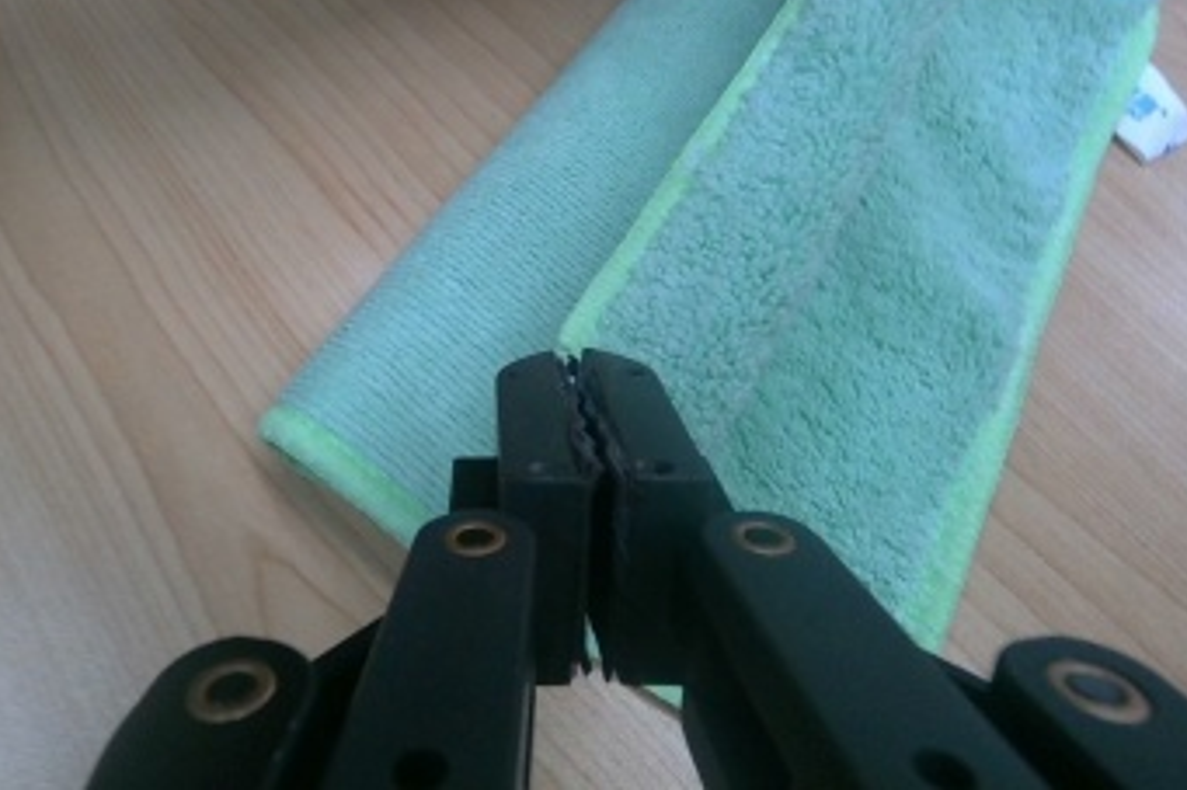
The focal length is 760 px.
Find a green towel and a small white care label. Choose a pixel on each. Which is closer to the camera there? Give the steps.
Green towel: at (830, 276), depth ~ 17.0 cm
Small white care label: at (1157, 127), depth ~ 20.0 cm
Compare the depths: 17.0 < 20.0
Closer: green towel
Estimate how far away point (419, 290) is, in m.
0.17
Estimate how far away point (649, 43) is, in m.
0.20
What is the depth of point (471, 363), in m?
0.16
